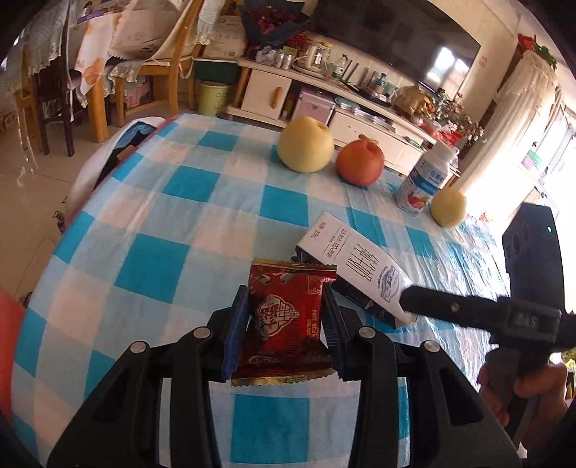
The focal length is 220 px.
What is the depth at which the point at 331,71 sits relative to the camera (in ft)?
3.79

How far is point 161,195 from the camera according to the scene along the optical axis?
209mm

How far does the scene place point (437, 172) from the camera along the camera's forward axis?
0.28 m

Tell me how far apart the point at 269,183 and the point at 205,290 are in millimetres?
160

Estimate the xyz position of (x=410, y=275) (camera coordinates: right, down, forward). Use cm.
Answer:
(16.0, 5.2, 24.5)

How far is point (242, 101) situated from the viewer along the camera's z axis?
119.8cm

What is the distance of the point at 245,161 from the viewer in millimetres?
289

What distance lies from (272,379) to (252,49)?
1494mm

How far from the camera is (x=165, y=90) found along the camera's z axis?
51.31 inches

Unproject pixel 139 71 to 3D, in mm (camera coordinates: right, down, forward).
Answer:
(-807, -913, 768)

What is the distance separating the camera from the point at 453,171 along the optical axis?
4.391 feet

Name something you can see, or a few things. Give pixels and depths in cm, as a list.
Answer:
- red snack wrapper [288, 320]: 10.4 cm

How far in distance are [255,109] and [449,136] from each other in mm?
1416

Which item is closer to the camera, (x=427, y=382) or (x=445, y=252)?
(x=427, y=382)

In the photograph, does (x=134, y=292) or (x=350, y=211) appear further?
(x=350, y=211)

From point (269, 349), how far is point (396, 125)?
5.159 feet

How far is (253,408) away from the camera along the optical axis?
11.7 cm

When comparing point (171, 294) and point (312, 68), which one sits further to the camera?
point (312, 68)
